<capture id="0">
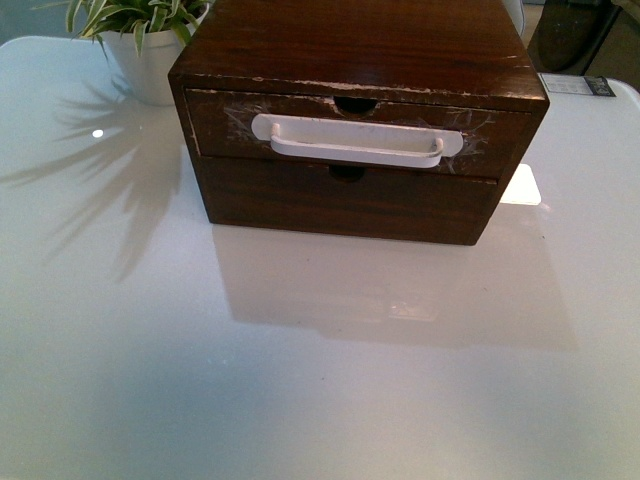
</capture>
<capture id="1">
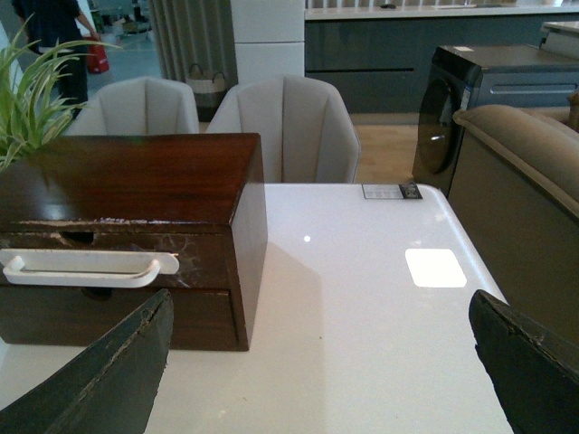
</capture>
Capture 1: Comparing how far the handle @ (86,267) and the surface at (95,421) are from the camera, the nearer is the surface at (95,421).
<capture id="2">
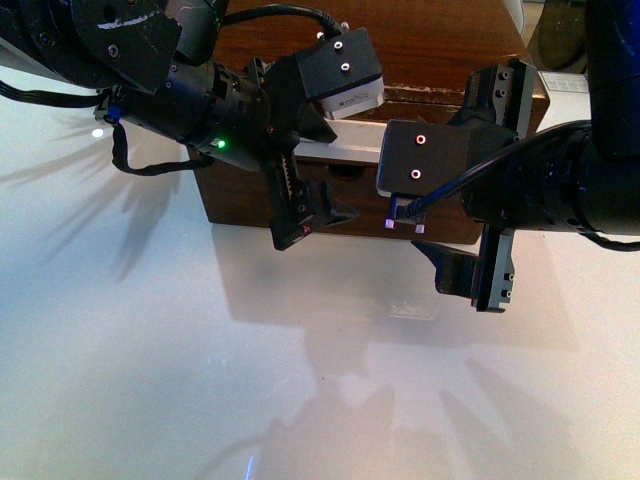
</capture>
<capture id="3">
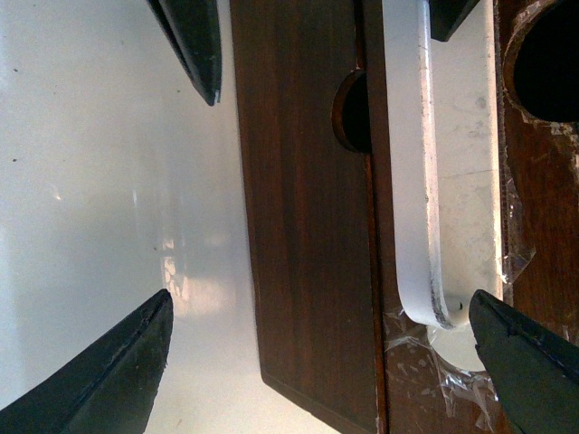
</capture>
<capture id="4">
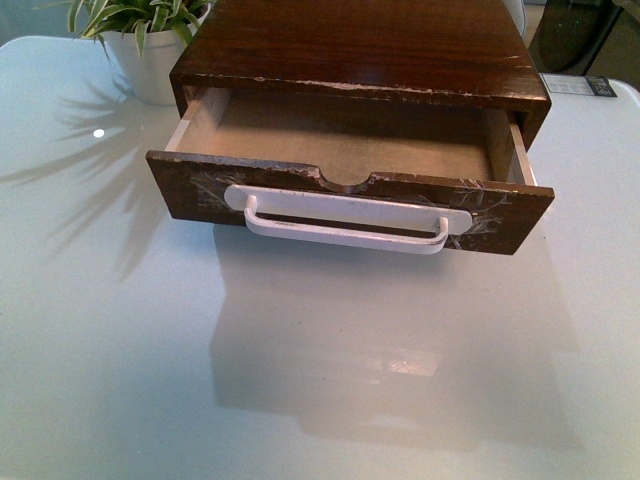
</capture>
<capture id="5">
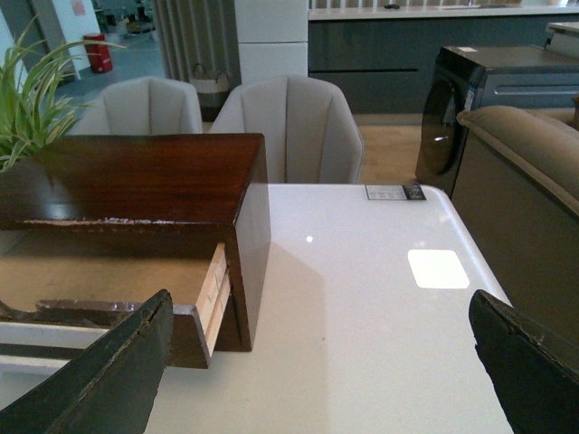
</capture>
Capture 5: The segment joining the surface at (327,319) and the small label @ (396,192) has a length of 43.2 cm.
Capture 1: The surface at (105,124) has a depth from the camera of 115.2 cm.
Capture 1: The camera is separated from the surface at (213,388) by 44.6 cm.
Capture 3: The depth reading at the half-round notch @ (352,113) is 17.2 cm.
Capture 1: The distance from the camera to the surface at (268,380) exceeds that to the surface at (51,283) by 7.2 cm.
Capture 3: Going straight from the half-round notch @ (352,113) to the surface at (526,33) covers 7.4 cm.
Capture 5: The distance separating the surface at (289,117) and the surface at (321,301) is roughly 79.1 cm.
